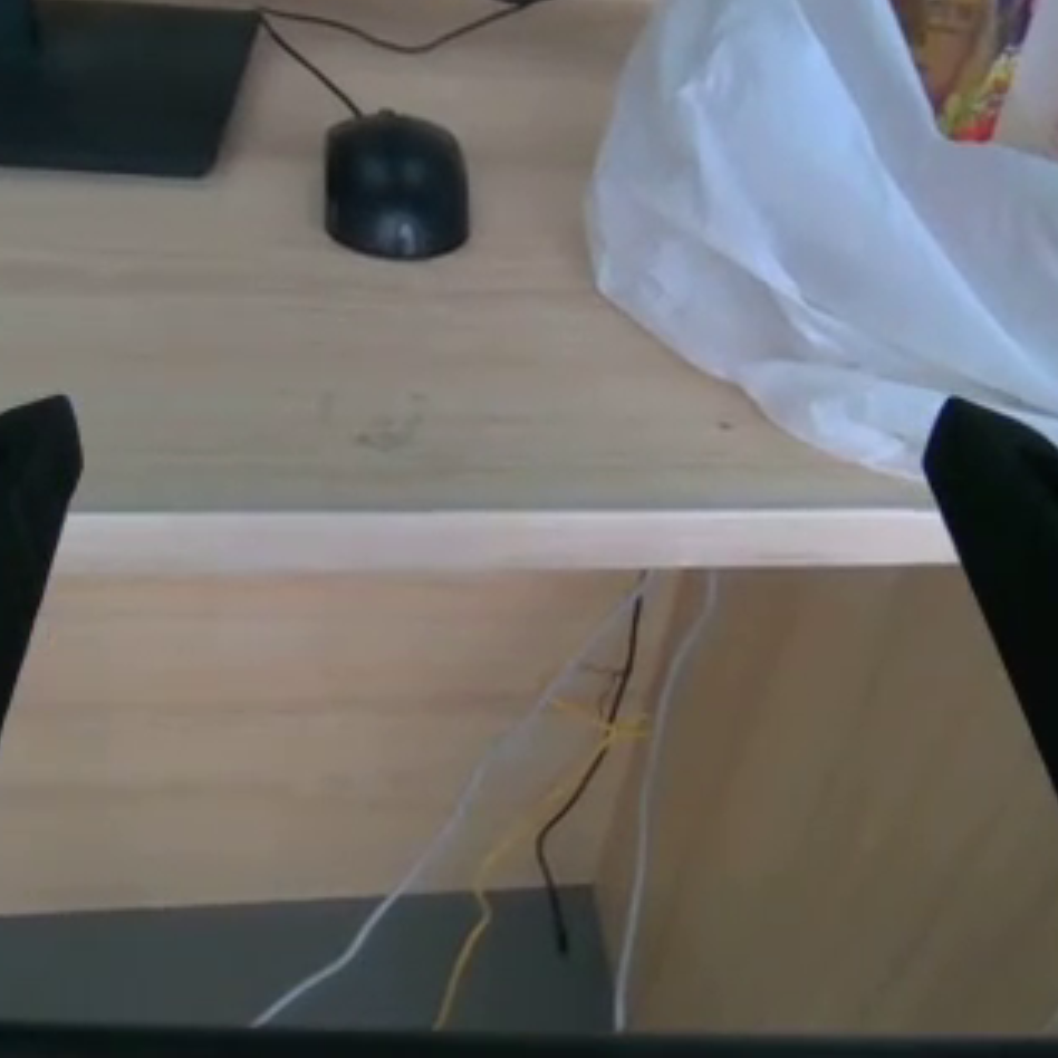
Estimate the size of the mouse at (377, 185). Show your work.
Physical size ≈ 4.9 cm
Edge pixels: (326, 185), (467, 185)
Size in the image = 467 - 326 = 141 px
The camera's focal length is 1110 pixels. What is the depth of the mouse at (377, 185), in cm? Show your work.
Distance = focal length * physical size / size in the image = 1110 * 4.9 / 141 = 38.6 cm
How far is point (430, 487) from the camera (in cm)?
27.5
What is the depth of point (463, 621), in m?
0.957
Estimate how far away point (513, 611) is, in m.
0.953
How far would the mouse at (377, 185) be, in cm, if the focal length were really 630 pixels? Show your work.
Distance = focal length * physical size / size in the image = 630 * 4.9 / 141 = 21.9 cm
